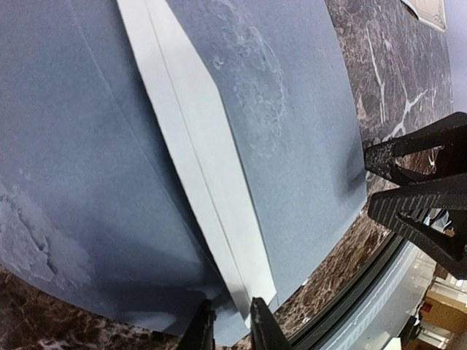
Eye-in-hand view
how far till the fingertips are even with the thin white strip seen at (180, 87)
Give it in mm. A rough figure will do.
11 mm
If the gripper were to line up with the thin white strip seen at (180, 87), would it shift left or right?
left
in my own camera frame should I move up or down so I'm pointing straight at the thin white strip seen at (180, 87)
up
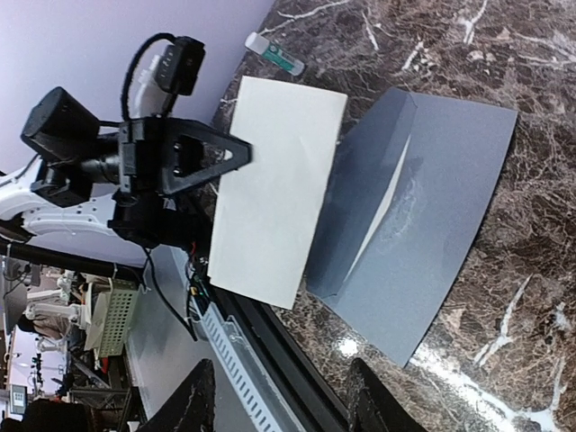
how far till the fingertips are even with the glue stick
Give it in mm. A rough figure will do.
363 mm
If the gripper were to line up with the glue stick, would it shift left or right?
left
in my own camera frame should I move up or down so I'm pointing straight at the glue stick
up
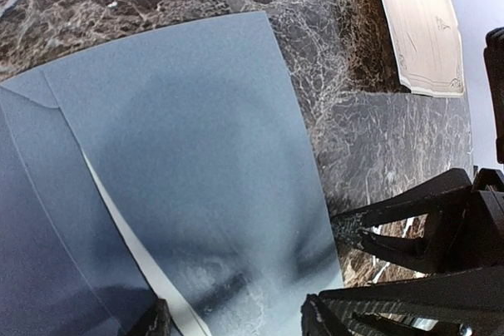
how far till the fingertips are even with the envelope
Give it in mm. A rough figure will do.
18 mm
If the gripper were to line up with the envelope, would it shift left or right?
left
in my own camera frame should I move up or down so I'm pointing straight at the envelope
up
